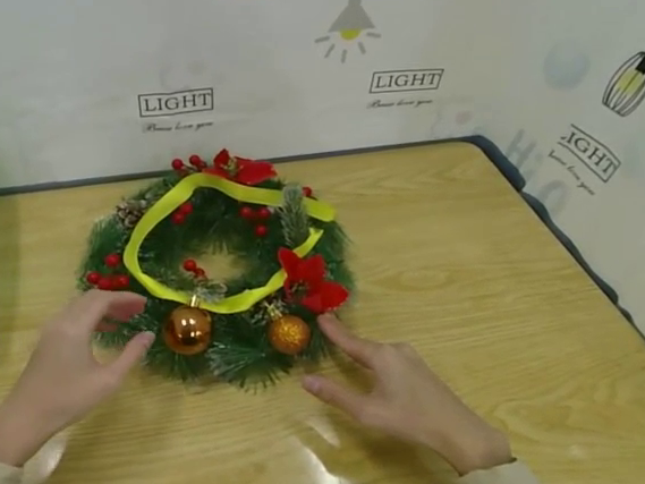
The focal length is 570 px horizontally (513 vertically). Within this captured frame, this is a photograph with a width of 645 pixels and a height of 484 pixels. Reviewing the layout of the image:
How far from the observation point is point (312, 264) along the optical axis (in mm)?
570

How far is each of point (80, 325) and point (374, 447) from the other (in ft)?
0.958

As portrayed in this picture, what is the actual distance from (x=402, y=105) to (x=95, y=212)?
429 millimetres

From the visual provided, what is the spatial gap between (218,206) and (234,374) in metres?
0.215

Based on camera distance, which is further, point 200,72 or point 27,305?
point 200,72

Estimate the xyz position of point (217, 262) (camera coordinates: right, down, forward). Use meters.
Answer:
(-0.119, 0.026, 0.644)

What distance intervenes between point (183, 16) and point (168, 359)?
39.7cm

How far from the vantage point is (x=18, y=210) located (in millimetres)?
645

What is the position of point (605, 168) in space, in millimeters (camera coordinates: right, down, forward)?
(293, -89, 677)

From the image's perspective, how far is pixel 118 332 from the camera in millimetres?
521

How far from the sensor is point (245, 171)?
0.636m

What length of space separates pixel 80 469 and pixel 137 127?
0.419m

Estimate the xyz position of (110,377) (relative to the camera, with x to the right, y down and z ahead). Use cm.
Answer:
(-15.6, 11.3, 40.7)

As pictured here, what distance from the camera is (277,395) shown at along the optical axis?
0.552m

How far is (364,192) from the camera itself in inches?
29.45

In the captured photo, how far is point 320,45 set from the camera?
0.669m

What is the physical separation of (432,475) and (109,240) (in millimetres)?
384

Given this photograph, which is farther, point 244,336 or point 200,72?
point 200,72

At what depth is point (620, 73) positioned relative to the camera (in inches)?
24.81

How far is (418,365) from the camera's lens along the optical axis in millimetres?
481
